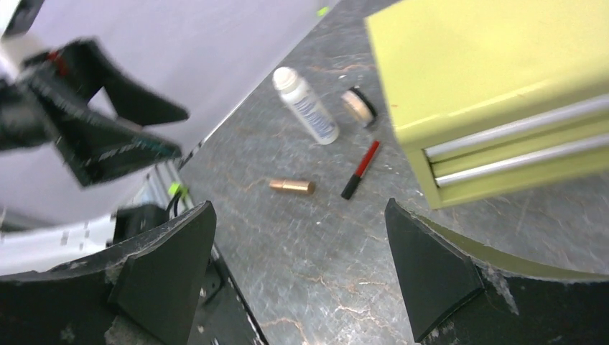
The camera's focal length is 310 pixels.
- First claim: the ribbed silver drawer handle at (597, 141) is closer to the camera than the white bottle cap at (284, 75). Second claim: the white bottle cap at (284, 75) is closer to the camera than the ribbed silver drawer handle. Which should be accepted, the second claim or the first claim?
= the first claim
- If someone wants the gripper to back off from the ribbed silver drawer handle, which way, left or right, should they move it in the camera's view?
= left
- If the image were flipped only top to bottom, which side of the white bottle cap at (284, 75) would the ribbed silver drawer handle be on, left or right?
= right
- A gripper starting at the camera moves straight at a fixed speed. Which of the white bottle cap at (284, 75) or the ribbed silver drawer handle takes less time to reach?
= the ribbed silver drawer handle
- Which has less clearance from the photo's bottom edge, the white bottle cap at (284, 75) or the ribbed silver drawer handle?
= the ribbed silver drawer handle
